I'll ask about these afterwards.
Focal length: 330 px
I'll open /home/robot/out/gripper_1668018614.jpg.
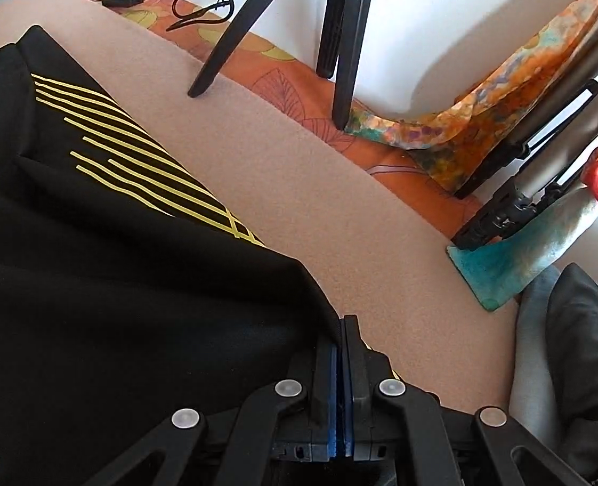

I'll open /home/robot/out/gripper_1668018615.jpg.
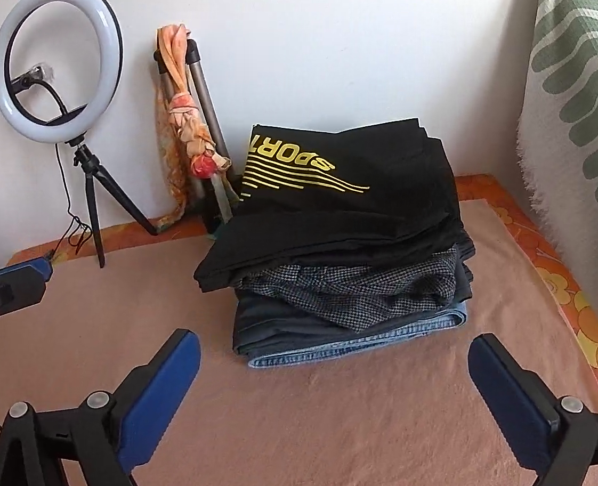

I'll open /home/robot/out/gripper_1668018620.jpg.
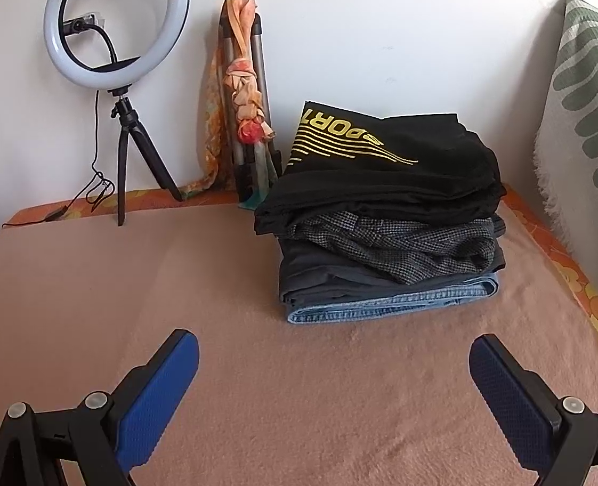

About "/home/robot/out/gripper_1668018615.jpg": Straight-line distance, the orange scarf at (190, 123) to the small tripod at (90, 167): 21.2 cm.
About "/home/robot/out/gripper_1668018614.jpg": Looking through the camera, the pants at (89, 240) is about 13.0 cm away.
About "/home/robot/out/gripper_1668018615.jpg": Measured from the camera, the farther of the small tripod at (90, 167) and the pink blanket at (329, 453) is the small tripod.
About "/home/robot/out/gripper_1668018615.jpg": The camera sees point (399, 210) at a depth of 27.0 cm.
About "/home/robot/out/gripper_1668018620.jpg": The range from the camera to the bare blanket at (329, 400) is 25.6 cm.
